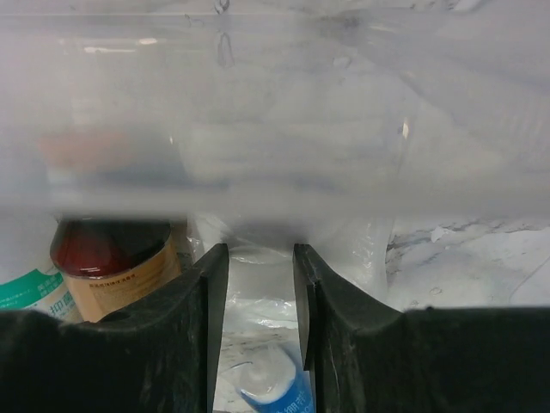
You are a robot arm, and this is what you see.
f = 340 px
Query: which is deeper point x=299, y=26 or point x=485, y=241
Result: point x=485, y=241
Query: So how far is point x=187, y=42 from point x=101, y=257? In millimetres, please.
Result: 83
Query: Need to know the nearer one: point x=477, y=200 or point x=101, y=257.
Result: point x=101, y=257
